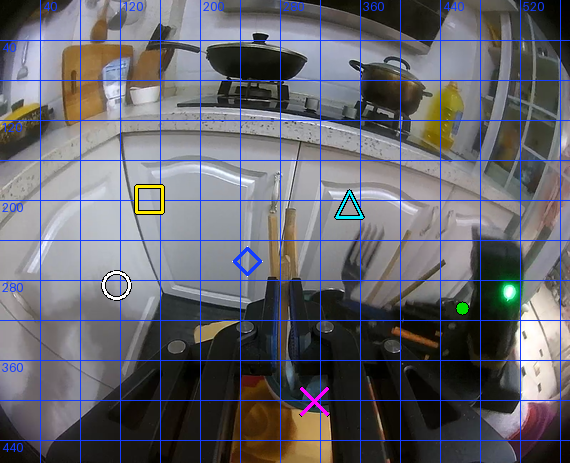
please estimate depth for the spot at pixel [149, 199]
Around 0.530 m.

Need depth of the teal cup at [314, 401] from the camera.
I'd estimate 0.163 m.

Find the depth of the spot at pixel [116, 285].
I'd say 0.485 m.

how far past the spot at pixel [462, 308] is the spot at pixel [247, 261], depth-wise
The spot at pixel [247, 261] is 0.524 m farther back.

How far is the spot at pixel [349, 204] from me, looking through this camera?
Its depth is about 0.523 m.

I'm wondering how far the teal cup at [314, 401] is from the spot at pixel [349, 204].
About 0.450 m apart.

